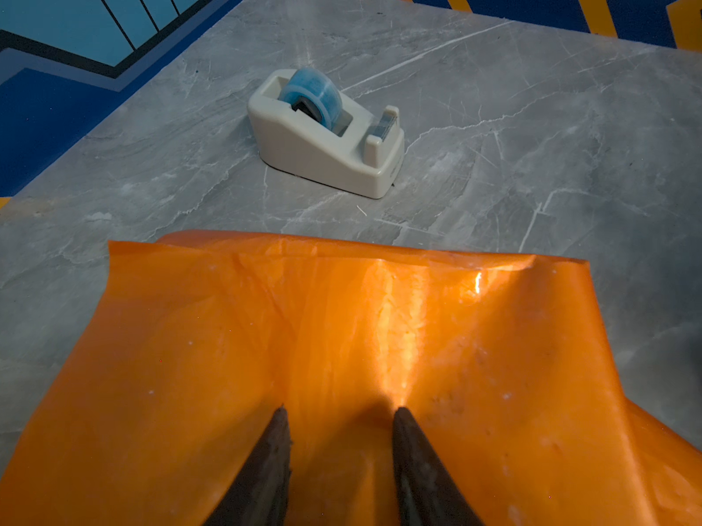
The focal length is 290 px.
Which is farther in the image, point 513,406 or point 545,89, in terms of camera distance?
point 545,89

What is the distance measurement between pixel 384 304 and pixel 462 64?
285 millimetres

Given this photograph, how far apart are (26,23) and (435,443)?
1.403 feet

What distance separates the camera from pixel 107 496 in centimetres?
8.6

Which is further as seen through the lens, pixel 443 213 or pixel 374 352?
pixel 443 213

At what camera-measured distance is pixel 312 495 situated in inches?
3.55

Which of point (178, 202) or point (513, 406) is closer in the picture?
point (513, 406)

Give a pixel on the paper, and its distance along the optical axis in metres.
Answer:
[341,342], 0.107 metres

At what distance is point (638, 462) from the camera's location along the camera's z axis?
0.279 ft

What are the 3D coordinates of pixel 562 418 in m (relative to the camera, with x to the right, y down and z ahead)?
(0.064, 0.044, 0.092)

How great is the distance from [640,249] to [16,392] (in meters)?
0.411

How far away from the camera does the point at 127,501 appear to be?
0.282ft

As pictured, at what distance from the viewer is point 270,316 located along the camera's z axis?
113 mm

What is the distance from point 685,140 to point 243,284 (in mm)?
334

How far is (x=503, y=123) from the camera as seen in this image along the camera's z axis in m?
0.253

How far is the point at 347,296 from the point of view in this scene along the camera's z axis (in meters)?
0.110

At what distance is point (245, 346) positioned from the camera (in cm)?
11.1

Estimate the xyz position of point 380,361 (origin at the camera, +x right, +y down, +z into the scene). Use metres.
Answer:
(0.010, 0.033, 0.107)
